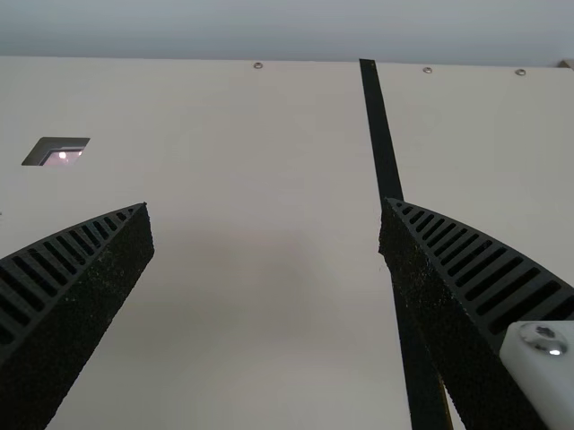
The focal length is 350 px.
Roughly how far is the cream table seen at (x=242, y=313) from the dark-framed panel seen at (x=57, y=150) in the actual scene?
31.9 cm
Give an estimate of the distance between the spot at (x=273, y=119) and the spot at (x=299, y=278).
22.6 cm
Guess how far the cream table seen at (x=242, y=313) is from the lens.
29.0 cm
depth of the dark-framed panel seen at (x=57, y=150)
42.3 cm
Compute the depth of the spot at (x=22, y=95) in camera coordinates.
49.1 cm
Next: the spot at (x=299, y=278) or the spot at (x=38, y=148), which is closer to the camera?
The spot at (x=299, y=278)
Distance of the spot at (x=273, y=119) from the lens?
44.8 cm
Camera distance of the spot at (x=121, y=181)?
38.5 cm
